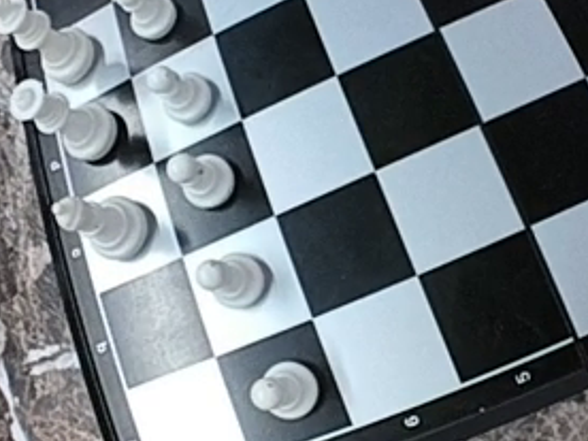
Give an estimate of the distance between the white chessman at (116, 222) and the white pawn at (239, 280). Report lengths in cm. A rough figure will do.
4
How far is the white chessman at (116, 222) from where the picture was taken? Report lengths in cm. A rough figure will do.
21
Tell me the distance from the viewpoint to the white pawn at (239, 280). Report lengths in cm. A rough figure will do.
20
